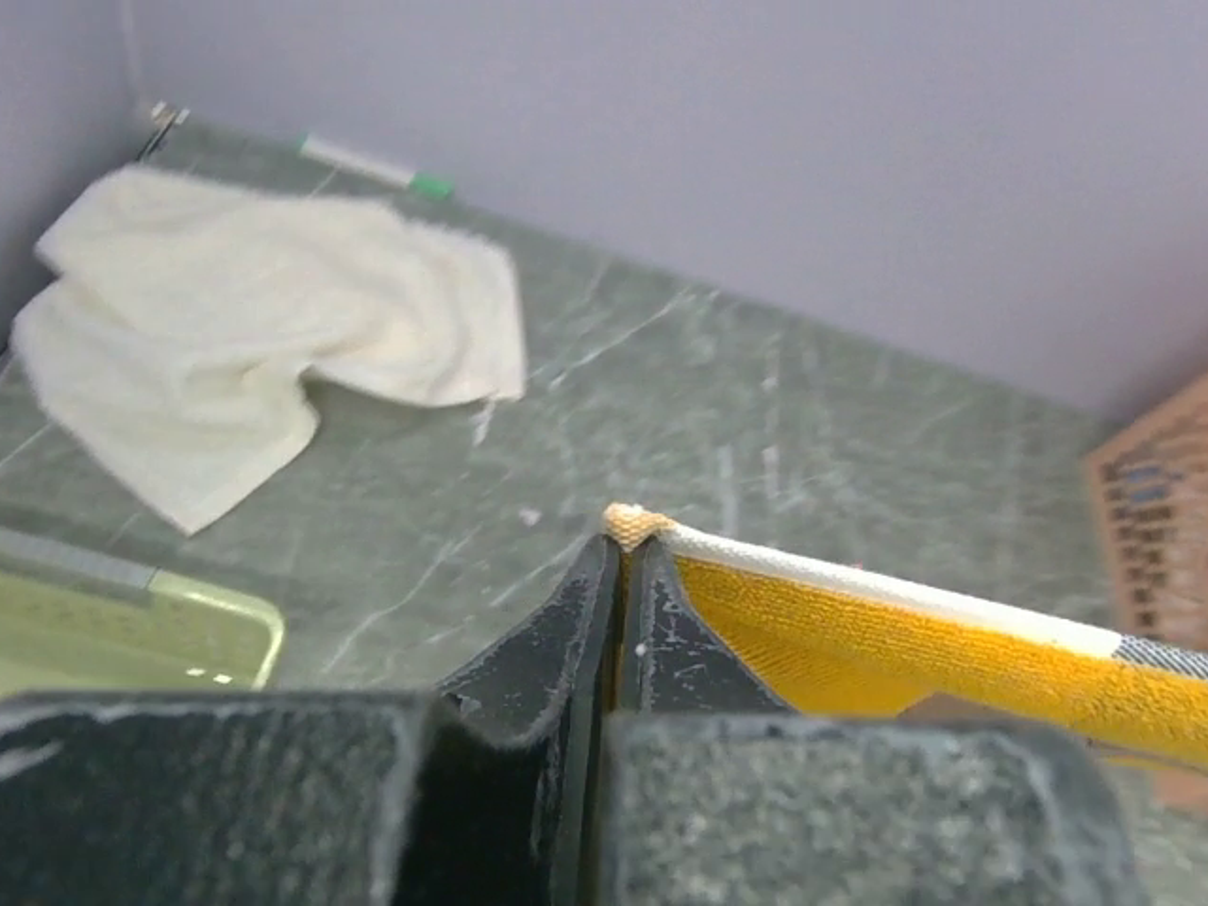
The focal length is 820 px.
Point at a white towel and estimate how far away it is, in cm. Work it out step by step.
Position in the image: (229, 291)
Edge pixels: (39, 400), (447, 230)
Size in the image = sqrt((447 - 39)^2 + (400 - 230)^2) = 442 px
Real size: about 28.8 cm
Depth = focal length * real size / size in the image = 820 * 28.8 / 442 = 53.4 cm
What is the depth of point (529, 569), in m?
0.532
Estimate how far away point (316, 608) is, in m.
0.473
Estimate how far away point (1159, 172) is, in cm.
61.4
